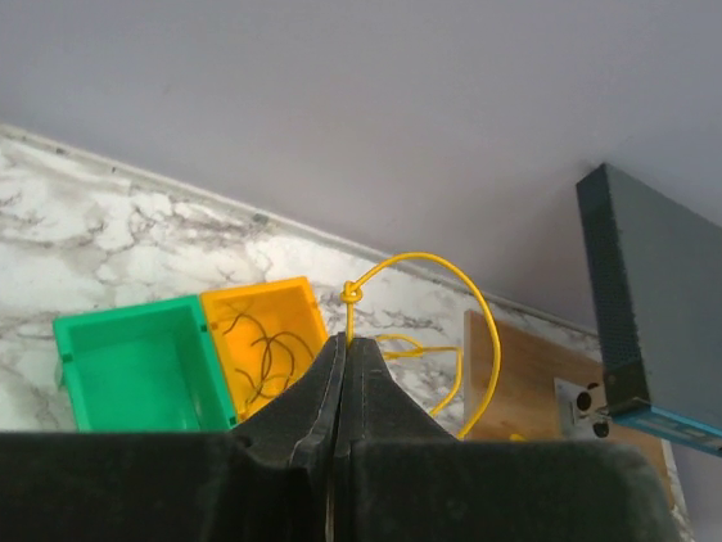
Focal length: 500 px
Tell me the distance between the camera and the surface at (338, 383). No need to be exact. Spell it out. One hundred five millimetres
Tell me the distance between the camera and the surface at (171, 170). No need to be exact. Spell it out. Six hundred four millimetres
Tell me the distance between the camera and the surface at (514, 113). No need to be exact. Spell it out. Five hundred ten millimetres
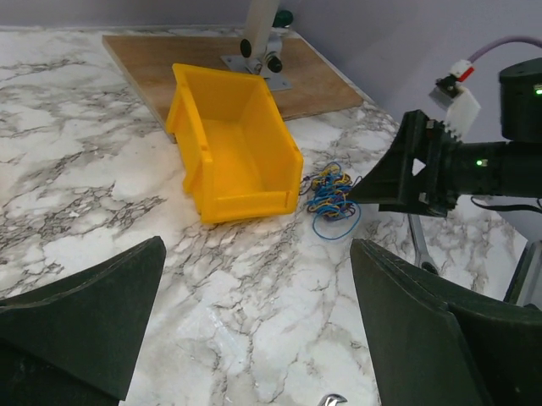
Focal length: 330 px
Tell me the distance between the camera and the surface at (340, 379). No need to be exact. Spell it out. Three hundred twenty-five millimetres
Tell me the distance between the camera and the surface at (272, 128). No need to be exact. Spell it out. Four hundred sixteen millimetres
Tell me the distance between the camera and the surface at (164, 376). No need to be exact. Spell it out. Two hundred sixty-nine millimetres
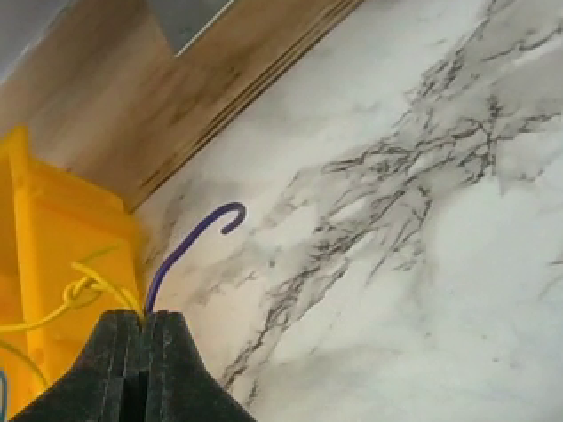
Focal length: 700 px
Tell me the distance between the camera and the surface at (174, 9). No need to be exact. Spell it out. Four hundred thirty millimetres
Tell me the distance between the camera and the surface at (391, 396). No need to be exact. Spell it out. Two hundred sixty-one millimetres
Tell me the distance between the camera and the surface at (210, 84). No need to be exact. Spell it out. Three hundred eighty-four millimetres
